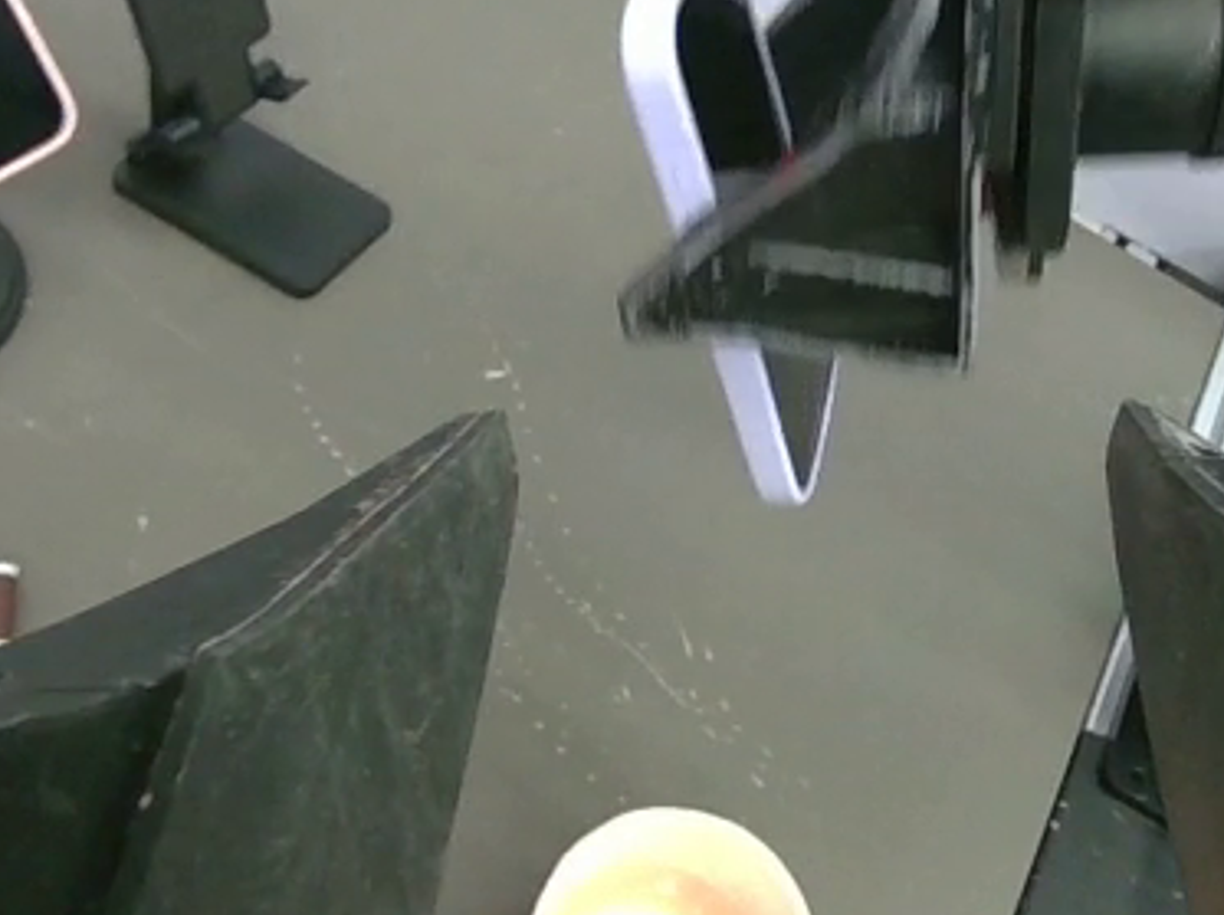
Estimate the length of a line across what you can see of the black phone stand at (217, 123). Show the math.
Actual span ~ 9.9 cm
Opposite edges: (117, 175), (301, 81)
Apparent span = sqrt((301 - 117)**2 + (175 - 81)**2) = 207 px
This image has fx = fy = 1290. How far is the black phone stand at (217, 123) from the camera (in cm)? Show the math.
Depth = focal length * actual span / apparent span = 1290 * 9.9 / 207 = 61.7 cm
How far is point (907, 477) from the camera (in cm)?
63.4
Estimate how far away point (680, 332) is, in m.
0.294
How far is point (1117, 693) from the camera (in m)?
0.589
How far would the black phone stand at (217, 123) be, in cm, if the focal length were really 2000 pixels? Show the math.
Depth = focal length * actual span / apparent span = 2000 * 9.9 / 207 = 95.7 cm
